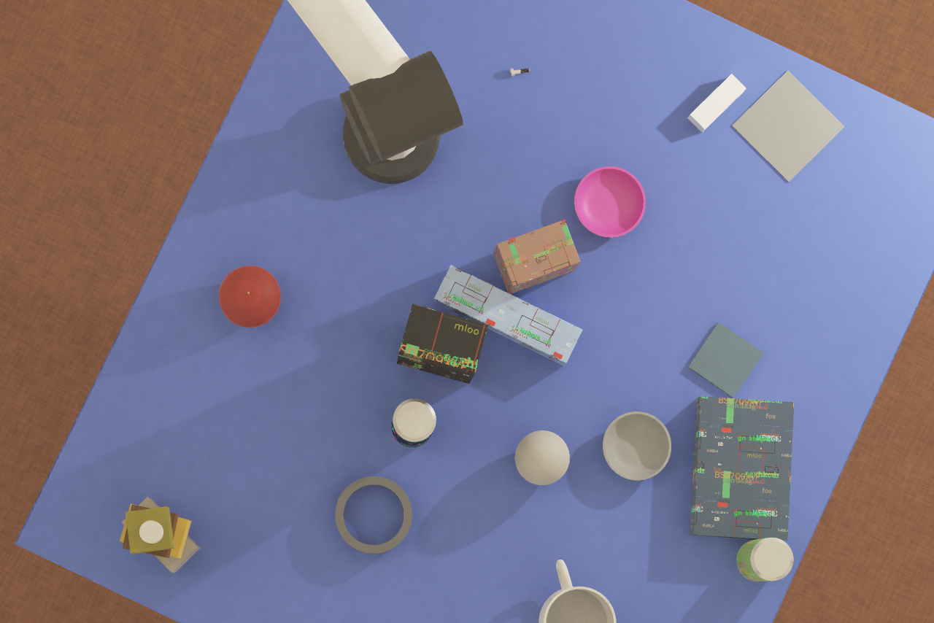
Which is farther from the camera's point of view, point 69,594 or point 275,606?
point 69,594

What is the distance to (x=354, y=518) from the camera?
11.506 feet

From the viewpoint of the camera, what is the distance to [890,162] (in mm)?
3582

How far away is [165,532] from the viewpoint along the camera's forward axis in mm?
3261

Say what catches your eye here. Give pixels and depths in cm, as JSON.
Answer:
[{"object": "block", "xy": [716, 103], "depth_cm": 355.4}, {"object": "can", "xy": [765, 559], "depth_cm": 338.9}]

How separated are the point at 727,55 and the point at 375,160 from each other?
521 mm

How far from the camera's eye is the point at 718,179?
11.715ft

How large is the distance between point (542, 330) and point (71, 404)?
1.176m

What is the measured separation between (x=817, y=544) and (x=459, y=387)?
43.88 inches

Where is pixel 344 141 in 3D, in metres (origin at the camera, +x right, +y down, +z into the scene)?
(-0.156, -0.215, 3.526)

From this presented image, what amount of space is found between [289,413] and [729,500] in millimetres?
566

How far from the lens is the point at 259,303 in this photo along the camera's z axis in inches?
136.25

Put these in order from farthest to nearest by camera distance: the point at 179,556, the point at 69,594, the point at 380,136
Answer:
the point at 69,594
the point at 179,556
the point at 380,136

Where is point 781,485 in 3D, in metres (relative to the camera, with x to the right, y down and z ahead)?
(0.397, 0.219, 3.499)

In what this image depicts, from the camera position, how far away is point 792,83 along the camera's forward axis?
358.5 cm

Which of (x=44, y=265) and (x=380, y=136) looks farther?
(x=44, y=265)

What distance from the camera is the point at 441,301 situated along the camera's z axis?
11.485ft

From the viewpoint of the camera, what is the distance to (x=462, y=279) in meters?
3.505
